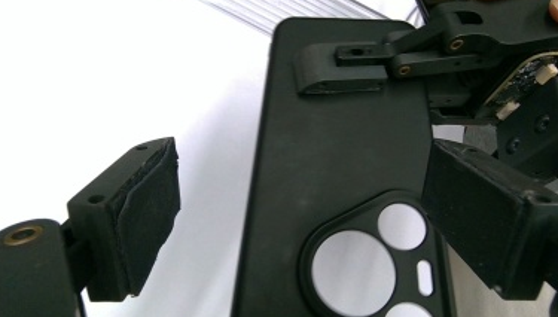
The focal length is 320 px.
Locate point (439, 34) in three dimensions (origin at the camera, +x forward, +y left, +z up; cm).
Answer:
(12.9, -6.5, 5.0)

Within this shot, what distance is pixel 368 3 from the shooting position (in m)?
0.37

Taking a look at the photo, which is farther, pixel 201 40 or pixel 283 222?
pixel 201 40

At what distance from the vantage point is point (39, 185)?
0.685 ft

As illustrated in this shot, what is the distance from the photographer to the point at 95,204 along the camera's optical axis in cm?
6.5

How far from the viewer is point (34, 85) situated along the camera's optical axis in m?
0.23

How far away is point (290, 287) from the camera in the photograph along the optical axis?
12.2cm

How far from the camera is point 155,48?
0.896ft

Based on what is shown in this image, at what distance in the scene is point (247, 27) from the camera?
1.008 ft

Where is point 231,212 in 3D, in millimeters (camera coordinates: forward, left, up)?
(232, 34, -38)

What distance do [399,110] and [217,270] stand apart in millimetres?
151

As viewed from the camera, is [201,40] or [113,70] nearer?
[113,70]

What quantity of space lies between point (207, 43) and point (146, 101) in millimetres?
79

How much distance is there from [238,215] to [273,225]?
108 millimetres

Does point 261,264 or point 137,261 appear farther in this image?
point 261,264

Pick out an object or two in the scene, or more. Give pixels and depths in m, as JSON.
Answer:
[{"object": "case", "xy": [329, 171], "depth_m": 0.135}]

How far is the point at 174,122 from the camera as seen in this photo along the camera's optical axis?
24.9cm

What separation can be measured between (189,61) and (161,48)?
0.03 meters
